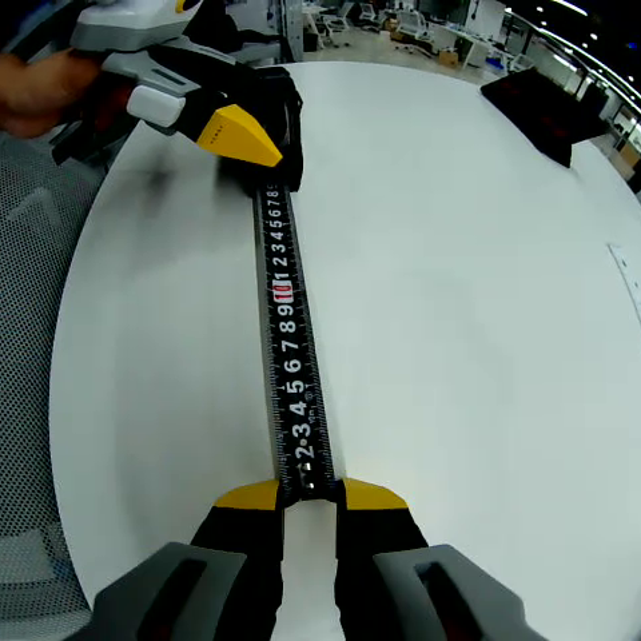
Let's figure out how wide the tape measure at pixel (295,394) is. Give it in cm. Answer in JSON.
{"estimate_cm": 2}
